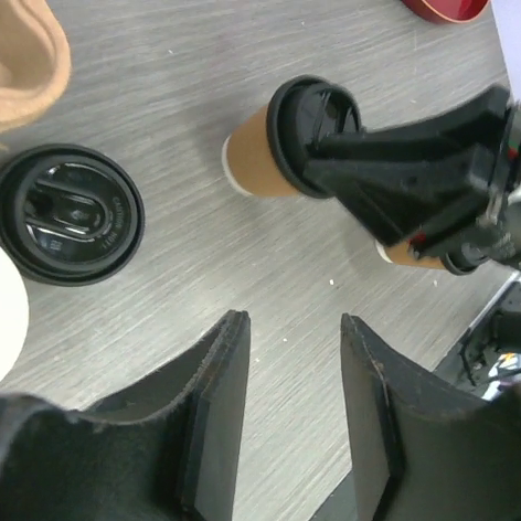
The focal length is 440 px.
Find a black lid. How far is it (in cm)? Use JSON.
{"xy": [65, 209], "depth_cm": 25.8}
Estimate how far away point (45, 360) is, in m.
0.283
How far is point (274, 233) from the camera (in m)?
0.403
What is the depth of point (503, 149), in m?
0.219
